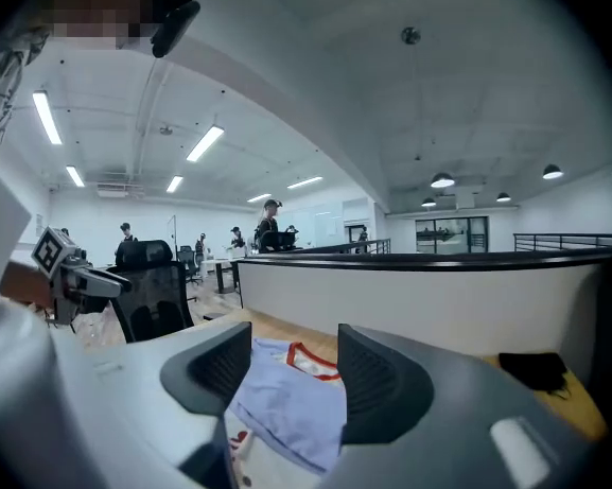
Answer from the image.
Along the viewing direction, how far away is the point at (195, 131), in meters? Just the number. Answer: 2.5
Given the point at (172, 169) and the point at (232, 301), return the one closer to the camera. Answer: point at (232, 301)
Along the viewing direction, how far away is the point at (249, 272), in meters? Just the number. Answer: 0.7
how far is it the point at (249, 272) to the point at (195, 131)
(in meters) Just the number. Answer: 3.6
